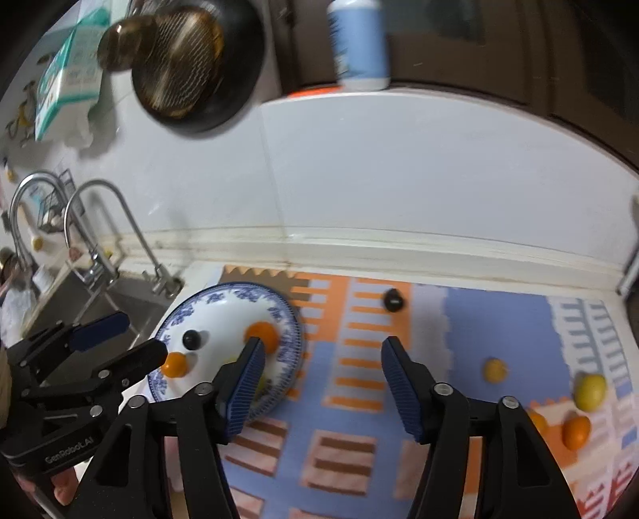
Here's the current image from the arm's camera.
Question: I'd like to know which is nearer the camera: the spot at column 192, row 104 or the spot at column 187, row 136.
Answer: spot at column 192, row 104

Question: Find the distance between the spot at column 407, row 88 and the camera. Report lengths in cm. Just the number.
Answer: 22.8

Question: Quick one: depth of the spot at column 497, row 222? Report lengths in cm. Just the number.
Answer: 27.0

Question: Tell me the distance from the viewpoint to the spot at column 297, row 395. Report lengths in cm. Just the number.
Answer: 23.2

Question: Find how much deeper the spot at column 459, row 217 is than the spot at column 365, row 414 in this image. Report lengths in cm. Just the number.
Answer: 7.4

